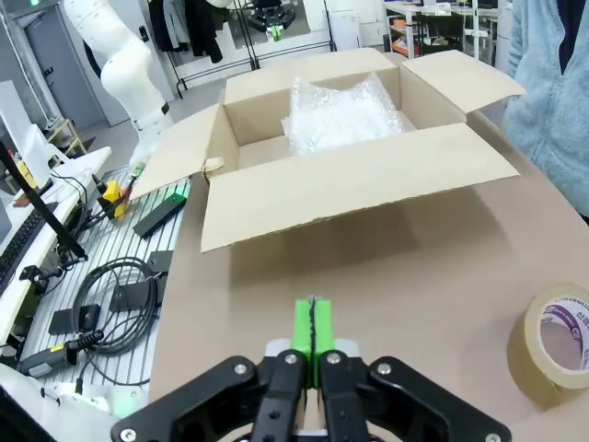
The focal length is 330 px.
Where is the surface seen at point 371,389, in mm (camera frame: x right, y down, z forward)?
(24, 50, 93)

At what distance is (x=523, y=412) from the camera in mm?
217

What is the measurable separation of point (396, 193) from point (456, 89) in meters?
0.26

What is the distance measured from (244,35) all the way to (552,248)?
4.22m

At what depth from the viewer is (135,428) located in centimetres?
6.7

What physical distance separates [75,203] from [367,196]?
95.4cm

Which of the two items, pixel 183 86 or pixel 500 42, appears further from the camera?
pixel 183 86

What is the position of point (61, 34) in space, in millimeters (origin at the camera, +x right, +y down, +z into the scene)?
(-3339, -2778, 3210)

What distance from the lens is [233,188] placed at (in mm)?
371

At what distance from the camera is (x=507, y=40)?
211.3cm

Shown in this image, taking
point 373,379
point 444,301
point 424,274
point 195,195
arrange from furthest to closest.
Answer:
point 195,195
point 424,274
point 444,301
point 373,379

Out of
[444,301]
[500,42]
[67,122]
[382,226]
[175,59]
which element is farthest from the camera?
[175,59]

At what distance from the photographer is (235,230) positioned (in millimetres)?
317

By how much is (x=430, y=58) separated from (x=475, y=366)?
0.52m

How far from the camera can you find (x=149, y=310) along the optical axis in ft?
1.86

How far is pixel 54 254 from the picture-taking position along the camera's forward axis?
769 mm

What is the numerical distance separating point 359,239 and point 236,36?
13.514 ft

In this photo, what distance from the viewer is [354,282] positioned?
0.37 meters

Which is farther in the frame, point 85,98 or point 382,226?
point 85,98

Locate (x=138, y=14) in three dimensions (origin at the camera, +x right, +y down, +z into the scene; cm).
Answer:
(-185.3, -254.1, 297.8)

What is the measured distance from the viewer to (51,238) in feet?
2.49

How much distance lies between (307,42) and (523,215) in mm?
4119

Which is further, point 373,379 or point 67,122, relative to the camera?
point 67,122
